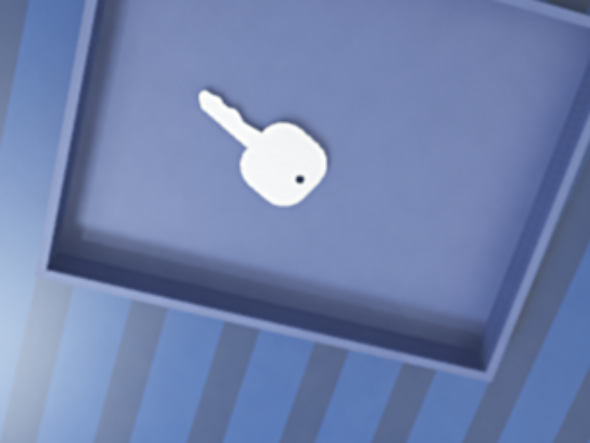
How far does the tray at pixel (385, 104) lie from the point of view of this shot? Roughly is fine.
Roughly 270 millimeters.
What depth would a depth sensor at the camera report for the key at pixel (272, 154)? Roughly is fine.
Roughly 272 millimeters.
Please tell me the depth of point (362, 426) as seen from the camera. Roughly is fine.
Roughly 316 millimeters.
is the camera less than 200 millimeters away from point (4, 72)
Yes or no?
No.
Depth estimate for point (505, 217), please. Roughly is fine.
Roughly 285 millimeters.
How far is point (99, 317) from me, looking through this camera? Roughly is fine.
Roughly 297 millimeters.
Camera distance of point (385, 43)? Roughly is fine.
Roughly 264 millimeters.
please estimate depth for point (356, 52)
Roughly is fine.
Roughly 264 millimeters.
